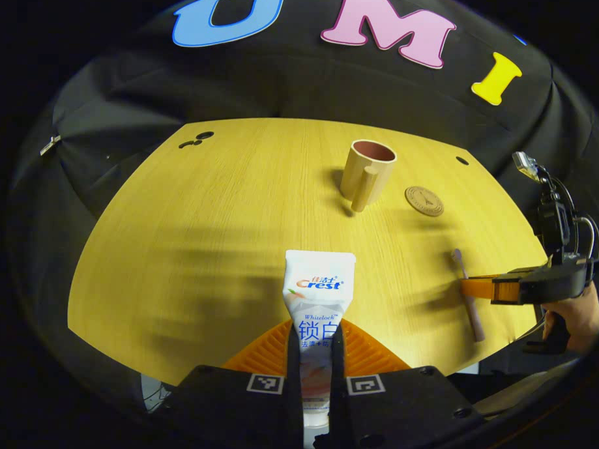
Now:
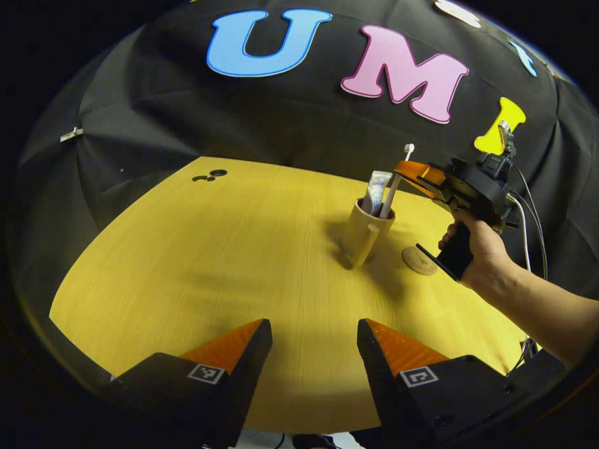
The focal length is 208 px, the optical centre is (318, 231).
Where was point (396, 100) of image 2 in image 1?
[383, 46]
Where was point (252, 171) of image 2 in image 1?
[239, 128]
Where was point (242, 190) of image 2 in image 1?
[230, 148]
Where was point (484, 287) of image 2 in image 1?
moved
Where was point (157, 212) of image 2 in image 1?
[148, 187]
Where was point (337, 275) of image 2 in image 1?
[338, 224]
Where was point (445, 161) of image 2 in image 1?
[444, 102]
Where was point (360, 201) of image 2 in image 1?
[355, 144]
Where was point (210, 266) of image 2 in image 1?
[207, 228]
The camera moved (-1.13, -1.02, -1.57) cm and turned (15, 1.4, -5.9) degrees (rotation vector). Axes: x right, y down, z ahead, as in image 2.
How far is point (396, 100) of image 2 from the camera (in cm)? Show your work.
Match in image 1: (383, 46)
Lens distortion: too large to triangulate
Depth ~ 44.7 cm
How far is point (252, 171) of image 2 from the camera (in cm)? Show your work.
Match in image 1: (239, 128)
Lens distortion: too large to triangulate
Depth ~ 59.2 cm
